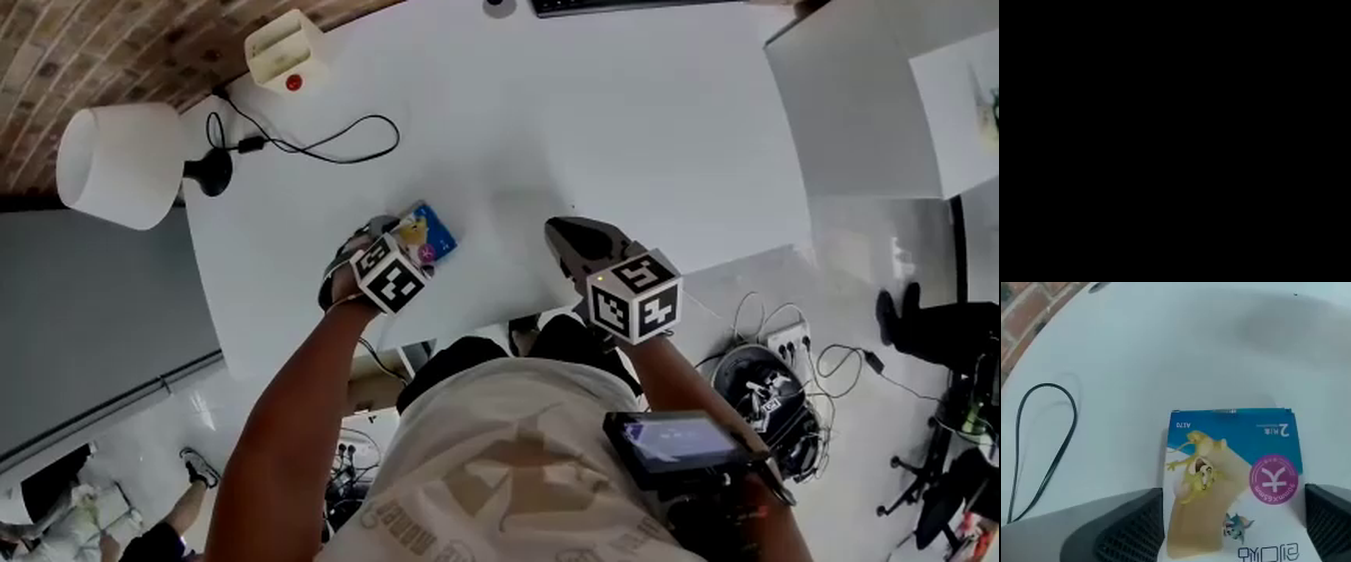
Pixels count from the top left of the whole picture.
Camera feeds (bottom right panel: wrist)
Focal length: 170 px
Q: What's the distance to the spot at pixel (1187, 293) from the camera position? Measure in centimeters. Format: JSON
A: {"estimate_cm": 21.4}
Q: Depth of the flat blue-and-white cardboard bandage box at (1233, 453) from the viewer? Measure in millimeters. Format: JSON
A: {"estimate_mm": 112}
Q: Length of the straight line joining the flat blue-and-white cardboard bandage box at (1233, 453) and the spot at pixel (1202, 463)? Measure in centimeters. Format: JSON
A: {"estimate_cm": 2.2}
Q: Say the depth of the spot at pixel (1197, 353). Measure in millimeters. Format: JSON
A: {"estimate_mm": 168}
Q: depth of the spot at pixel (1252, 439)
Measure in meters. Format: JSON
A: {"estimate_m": 0.110}
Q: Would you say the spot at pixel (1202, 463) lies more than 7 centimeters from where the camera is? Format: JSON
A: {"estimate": true}
